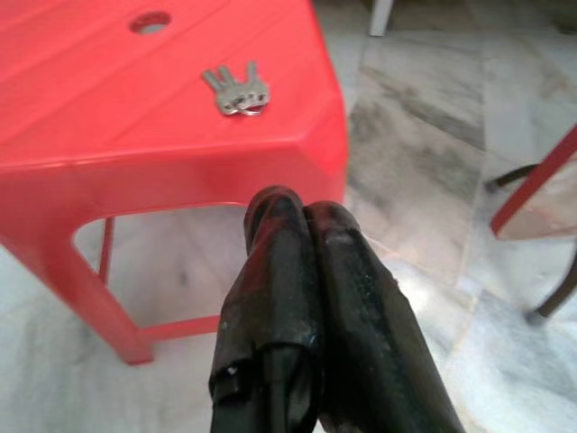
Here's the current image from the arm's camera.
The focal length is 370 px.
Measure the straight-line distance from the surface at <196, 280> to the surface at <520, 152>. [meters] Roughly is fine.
0.73 m
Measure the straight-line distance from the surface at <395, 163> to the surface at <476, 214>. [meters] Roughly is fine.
0.19 m
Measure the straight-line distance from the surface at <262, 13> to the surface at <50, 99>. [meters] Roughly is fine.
0.16 m
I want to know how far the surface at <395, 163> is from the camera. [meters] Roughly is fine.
0.78 m
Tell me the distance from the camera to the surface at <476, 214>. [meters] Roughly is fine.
0.72 m
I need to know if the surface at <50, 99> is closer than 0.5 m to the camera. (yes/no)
yes
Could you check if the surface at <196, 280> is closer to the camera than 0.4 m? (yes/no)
no
